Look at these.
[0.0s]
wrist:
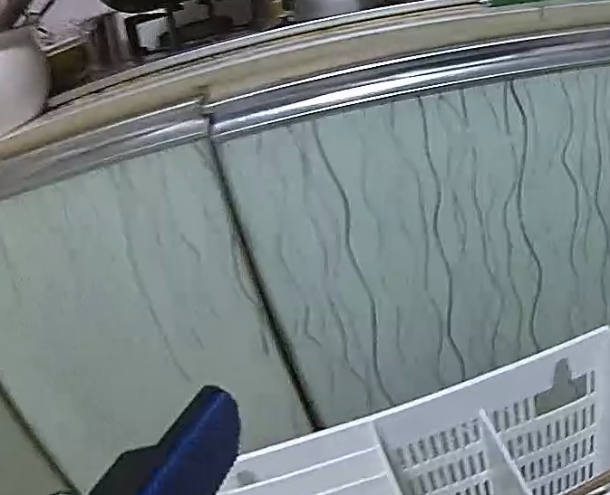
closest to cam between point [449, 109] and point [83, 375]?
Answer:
point [449, 109]
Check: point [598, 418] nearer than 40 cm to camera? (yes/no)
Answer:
yes
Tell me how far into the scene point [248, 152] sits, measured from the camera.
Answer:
53 cm
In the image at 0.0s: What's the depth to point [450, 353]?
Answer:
62 cm
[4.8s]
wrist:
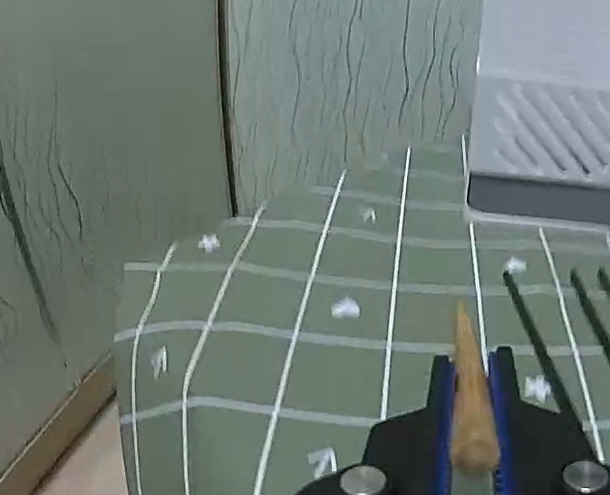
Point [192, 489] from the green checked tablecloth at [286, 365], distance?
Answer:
8 cm
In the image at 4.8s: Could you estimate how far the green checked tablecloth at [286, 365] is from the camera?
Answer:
27 cm
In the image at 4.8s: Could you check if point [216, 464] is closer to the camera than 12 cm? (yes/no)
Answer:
no
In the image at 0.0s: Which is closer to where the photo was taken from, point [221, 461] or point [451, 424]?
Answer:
point [221, 461]
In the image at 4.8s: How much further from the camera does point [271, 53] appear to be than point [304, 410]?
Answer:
60 cm
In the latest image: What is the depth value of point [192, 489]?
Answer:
23 cm
